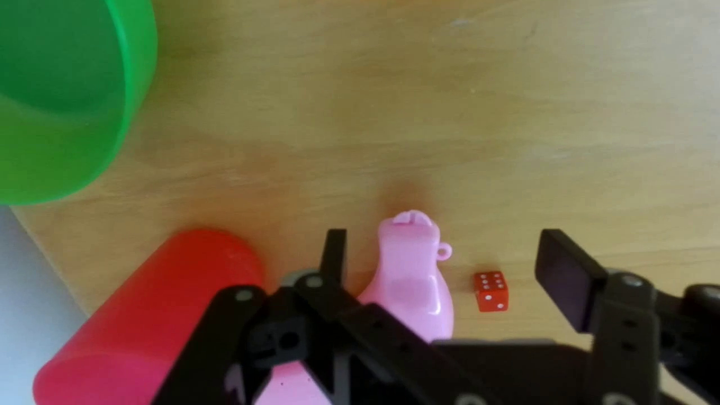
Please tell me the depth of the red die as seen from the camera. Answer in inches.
About 8.6 inches
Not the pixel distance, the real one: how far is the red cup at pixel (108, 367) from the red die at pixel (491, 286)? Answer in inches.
About 6.8 inches
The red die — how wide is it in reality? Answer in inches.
About 0.7 inches
